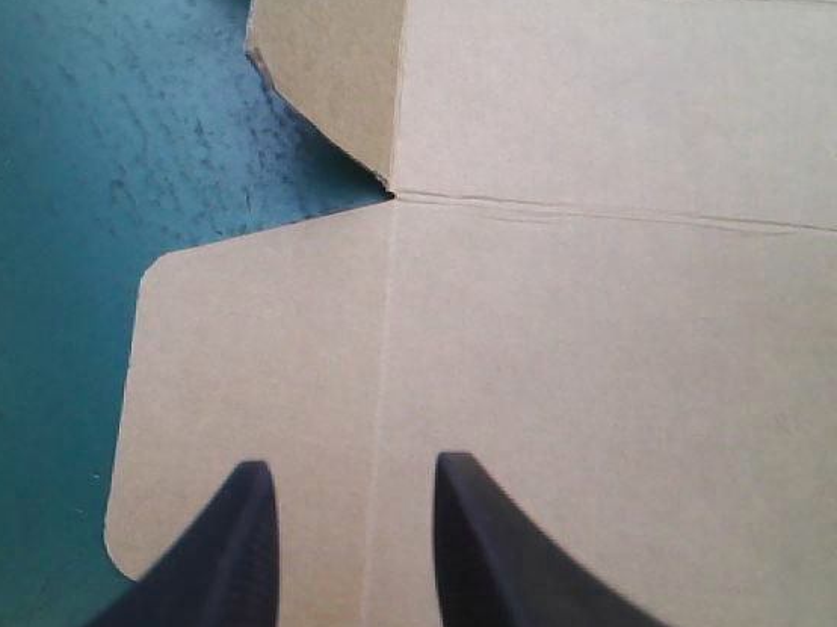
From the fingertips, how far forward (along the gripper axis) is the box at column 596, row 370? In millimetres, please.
Roughly 161 mm
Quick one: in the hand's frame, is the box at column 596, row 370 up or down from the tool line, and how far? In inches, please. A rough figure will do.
Down 2 in
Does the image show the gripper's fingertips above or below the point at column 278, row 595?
Above
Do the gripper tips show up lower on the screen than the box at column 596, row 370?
Yes
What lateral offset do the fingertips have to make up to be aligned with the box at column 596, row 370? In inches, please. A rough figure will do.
Right 4 in
